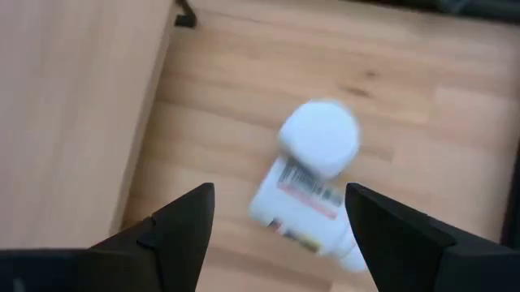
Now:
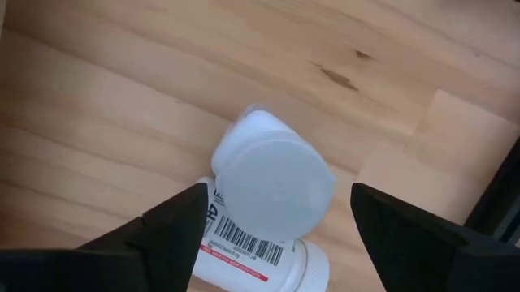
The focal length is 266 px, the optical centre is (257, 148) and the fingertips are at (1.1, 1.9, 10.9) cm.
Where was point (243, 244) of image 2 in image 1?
[312, 188]
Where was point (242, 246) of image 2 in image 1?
[313, 190]
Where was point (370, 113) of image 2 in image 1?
[387, 111]
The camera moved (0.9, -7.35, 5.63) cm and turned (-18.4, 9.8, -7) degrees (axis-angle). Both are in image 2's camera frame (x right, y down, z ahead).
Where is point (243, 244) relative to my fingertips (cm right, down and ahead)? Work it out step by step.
In image 1: (312, 188)
Lens distortion: small
Without the rotation = (312, 188) rotated by (18.4, -9.8, 7) degrees = (266, 105)
Shift in y = 105 - 244 = -139 px
Pixels from centre = 105 - 148 = -43 px
Depth = (focal length · move down - pixels from centre · move ahead) / shift = (266 · (-7.35) - (-43) · 5.63) / (-139) = (-1955.1 - (-242.09)) / (-139) = -1713.01 / (-139) = 12.3 cm
Right of the camera = (x - centre x) · depth / focal length = (243 - 257) · 12.3 / 266 = -0.6 cm
Down from the camera = (y - centre y) · depth / focal length = (244 - 148) · 12.3 / 266 = 4.4 cm
From the fingertips = (right, down, depth) - fingertips = (-0.6, 4.4, 12.3) - (1.1, 1.9, 10.9) = (-1.7, 2.5, 1.4) cm
Between the fingers? no
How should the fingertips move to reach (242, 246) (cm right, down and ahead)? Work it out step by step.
In image 1: (313, 190)
Lens distortion: small
Without the rotation = (313, 190) rotated by (18.4, -9.8, 7) degrees = (266, 107)
Shift in y = 107 - 246 = -139 px
Pixels from centre = 107 - 148 = -41 px
Depth = (focal length · move down - pixels from centre · move ahead) / shift = (266 · (-7.35) - (-41) · 5.63) / (-139) = (-1955.1 - (-230.83)) / (-139) = -1724.27 / (-139) = 12.4 cm
Right of the camera = (x - centre x) · depth / focal length = (242 - 257) · 12.4 / 266 = -0.7 cm
Down from the camera = (y - centre y) · depth / focal length = (246 - 148) · 12.4 / 266 = 4.6 cm
From the fingertips = (right, down, depth) - fingertips = (-0.7, 4.6, 12.4) - (1.1, 1.9, 10.9) = (-1.8, 2.7, 1.5) cm
Between the fingers? no
